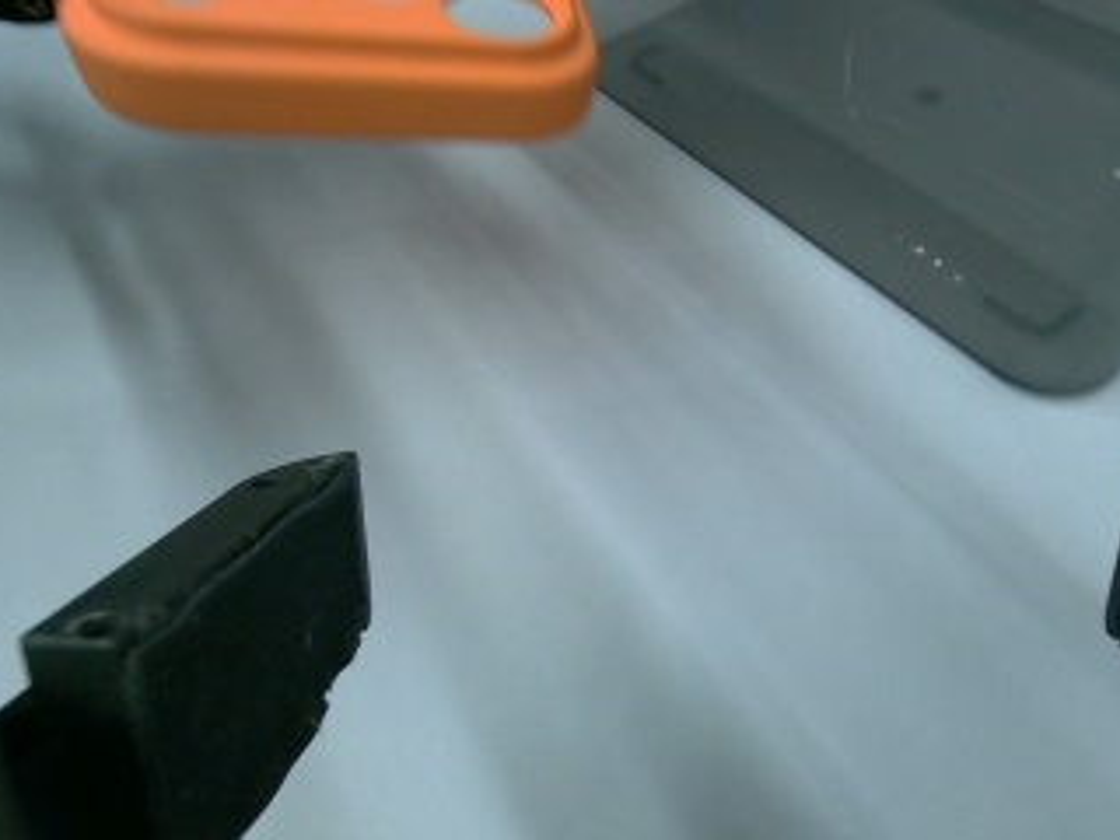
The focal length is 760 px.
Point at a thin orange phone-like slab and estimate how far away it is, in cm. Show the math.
Location: (344, 68)
Endpoints: (82, 70), (596, 70)
Span in pixels = 596 - 82 = 514 px
Real span: about 6.9 cm
Distance = focal length * real span / span in pixels = 760 * 6.9 / 514 = 10.2 cm
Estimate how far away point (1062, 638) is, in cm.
15.5
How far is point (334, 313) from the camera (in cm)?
22.7
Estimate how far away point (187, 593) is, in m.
0.060
